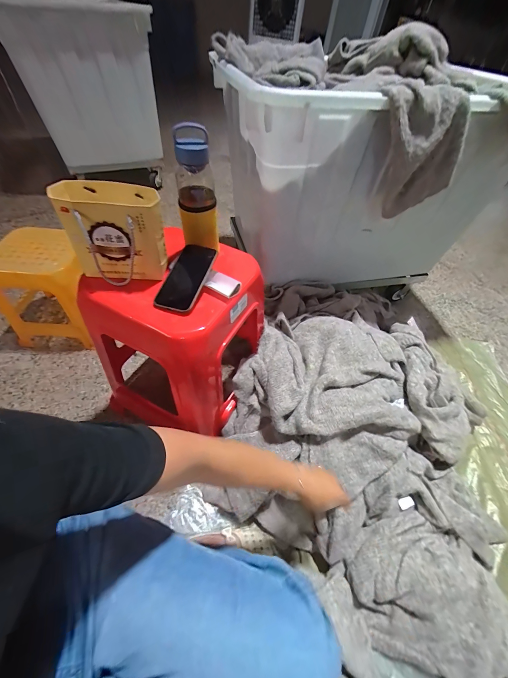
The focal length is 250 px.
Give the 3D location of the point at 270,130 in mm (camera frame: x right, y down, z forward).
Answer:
(36, -461, 561)

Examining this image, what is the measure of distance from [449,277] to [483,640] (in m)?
1.44

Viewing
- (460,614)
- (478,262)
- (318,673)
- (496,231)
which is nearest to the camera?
(318,673)

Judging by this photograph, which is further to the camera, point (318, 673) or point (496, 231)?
point (496, 231)

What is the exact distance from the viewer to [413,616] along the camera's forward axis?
1.764ft

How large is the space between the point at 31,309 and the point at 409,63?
4.968 ft

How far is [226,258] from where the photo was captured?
23.78 inches

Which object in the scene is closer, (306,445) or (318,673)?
(318,673)

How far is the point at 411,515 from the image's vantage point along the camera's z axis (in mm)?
635

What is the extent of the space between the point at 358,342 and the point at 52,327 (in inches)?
39.53

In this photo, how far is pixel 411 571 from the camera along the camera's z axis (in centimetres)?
55.4

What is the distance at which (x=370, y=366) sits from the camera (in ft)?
2.23

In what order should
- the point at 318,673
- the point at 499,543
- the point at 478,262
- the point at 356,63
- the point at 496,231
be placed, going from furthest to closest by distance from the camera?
the point at 496,231 → the point at 478,262 → the point at 356,63 → the point at 499,543 → the point at 318,673

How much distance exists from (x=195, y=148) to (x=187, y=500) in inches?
31.97

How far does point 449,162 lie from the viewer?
0.61m

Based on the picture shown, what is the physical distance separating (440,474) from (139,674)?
75.2cm

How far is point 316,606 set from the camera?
1.034 feet

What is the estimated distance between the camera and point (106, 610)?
12.08 inches

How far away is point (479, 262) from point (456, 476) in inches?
56.16

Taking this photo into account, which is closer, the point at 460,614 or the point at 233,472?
the point at 233,472

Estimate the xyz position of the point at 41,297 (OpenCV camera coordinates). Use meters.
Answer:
(-0.865, -0.167, 1.033)

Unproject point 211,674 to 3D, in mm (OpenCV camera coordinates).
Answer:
(-46, 363, 274)

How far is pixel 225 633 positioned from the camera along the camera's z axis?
0.923 feet
